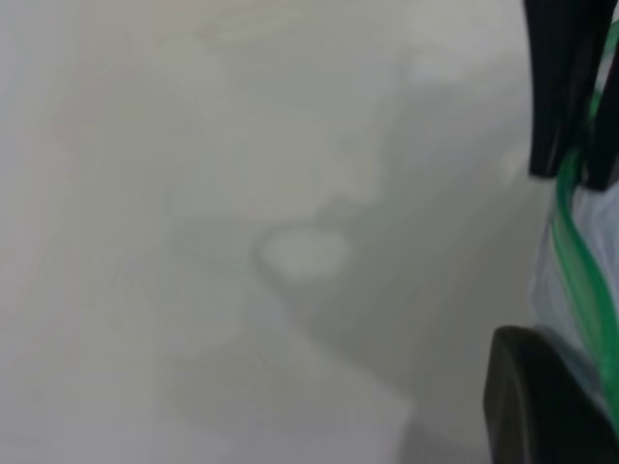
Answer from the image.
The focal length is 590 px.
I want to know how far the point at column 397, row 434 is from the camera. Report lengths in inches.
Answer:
10.4 inches.
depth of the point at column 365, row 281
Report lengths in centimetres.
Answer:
30.6 centimetres.
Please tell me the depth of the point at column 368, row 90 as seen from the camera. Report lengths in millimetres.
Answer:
379 millimetres.
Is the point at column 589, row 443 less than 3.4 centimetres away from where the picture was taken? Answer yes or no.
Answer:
No.
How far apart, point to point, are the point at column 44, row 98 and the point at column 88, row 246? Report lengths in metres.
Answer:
0.125 metres.
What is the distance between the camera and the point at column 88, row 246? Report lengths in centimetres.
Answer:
32.2 centimetres.
